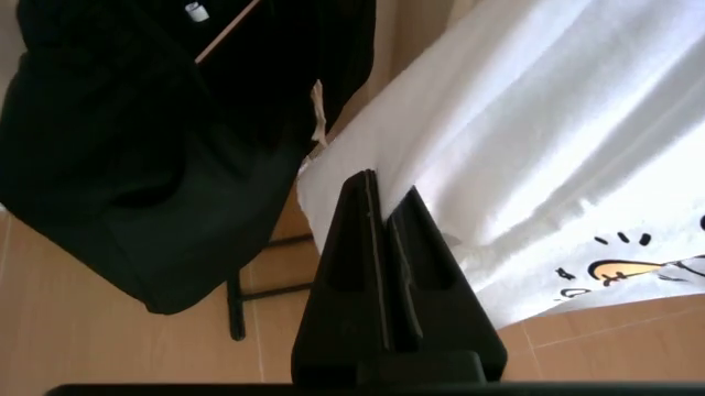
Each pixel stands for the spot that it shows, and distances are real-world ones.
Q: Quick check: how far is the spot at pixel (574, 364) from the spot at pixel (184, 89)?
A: Close to 46.6 in.
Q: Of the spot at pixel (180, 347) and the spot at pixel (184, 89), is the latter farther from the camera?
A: no
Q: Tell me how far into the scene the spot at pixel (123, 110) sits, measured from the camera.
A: Roughly 9.3 in.
